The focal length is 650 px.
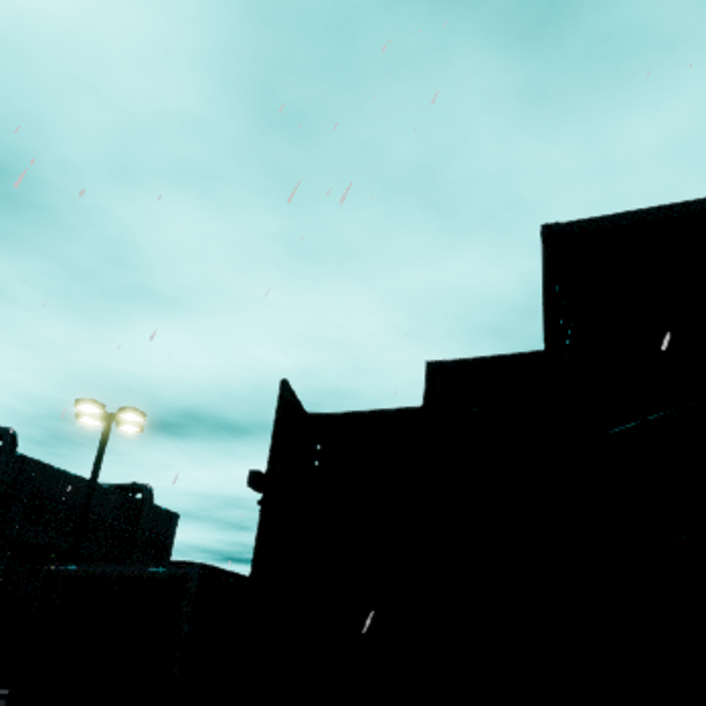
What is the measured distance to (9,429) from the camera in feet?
146

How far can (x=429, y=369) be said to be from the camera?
11.3 meters

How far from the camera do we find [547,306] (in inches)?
293

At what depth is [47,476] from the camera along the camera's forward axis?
158 feet
